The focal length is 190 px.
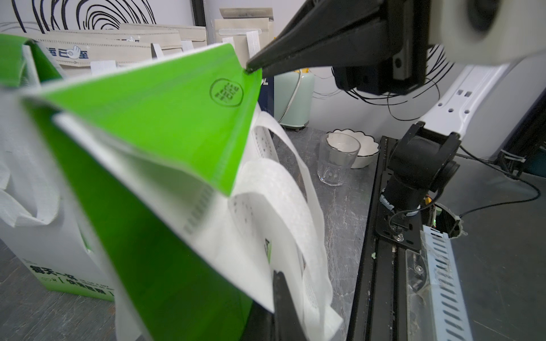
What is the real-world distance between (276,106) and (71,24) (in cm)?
54.8

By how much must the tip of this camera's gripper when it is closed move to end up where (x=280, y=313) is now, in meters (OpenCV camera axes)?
(0.003, -0.005, -0.030)

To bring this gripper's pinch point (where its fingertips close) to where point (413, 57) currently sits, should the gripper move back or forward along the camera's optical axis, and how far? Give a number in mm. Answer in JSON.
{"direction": "forward", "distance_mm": 21}

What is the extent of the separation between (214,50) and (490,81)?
402 mm

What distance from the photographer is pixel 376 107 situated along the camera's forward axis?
0.599 metres

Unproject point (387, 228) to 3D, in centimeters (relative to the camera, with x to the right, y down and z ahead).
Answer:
(20.6, 9.4, 33.9)

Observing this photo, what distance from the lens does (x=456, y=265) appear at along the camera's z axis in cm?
29.8

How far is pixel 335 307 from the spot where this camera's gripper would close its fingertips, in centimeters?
21.5

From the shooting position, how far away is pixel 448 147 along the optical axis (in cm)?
27.1

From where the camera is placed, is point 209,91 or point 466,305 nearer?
point 209,91

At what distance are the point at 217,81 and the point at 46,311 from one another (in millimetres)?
361

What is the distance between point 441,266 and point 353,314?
16.8 centimetres

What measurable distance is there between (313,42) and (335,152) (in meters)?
0.325

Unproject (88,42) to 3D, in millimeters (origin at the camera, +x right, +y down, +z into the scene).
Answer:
(-237, -157, 247)

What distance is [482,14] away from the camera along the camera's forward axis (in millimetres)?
69

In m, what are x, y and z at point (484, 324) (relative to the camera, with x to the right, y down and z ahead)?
(0.269, 0.180, 0.240)

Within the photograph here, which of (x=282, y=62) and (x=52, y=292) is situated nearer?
(x=282, y=62)

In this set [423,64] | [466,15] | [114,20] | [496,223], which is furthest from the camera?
[114,20]

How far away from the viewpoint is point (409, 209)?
35.8 cm

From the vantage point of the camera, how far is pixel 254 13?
1.309 ft

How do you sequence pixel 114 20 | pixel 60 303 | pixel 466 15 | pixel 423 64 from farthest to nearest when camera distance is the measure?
1. pixel 114 20
2. pixel 60 303
3. pixel 423 64
4. pixel 466 15

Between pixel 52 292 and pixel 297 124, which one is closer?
pixel 52 292

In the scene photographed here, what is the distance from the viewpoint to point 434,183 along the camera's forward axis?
292 mm

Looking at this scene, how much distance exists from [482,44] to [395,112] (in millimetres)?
611

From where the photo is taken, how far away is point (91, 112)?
0.046 meters

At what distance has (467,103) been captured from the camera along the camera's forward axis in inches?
11.22

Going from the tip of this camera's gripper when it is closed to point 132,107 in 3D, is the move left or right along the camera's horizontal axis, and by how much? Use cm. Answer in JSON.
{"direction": "left", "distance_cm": 3.9}
